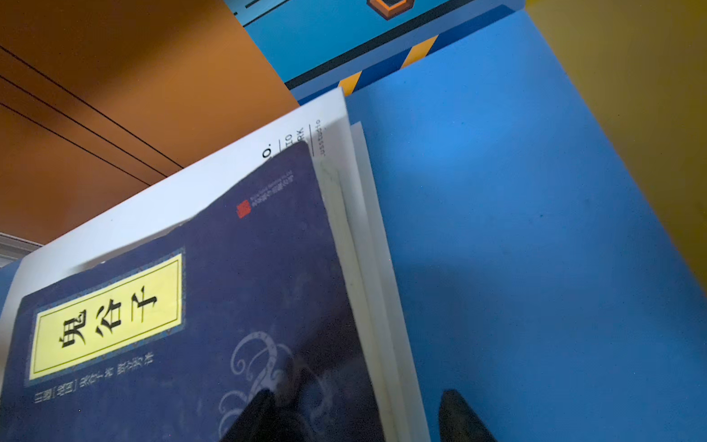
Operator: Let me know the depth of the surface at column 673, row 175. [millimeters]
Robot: ~91 mm
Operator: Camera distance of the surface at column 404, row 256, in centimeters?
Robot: ~13.6 cm
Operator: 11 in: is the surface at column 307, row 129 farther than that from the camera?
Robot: no
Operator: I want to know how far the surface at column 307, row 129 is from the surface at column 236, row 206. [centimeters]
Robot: ~5.1 cm
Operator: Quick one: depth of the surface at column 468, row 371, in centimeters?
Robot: ~11.0 cm
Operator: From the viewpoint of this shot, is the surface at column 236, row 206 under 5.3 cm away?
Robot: no
